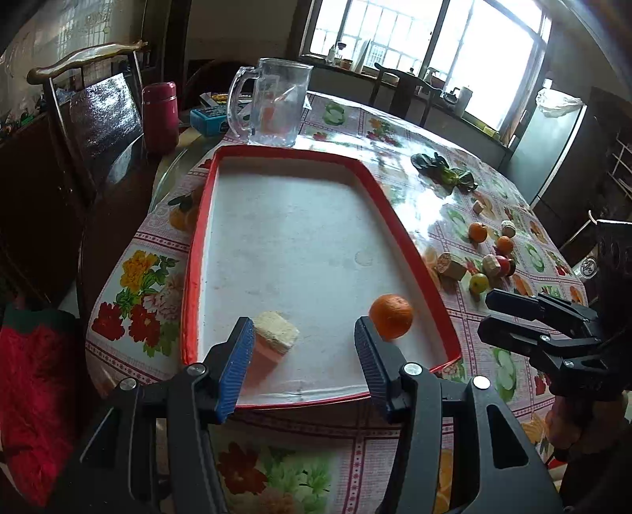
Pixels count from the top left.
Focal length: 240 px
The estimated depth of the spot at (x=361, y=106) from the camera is 508 millimeters.
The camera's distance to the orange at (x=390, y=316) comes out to 173 millimeters.
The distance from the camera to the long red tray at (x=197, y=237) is 186 millimeters.
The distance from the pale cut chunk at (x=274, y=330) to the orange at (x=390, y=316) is 88 millimeters.
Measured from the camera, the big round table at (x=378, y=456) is 126 millimeters away.
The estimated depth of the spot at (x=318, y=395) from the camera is 151 millimeters.
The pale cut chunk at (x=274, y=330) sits 148 millimeters from the camera.
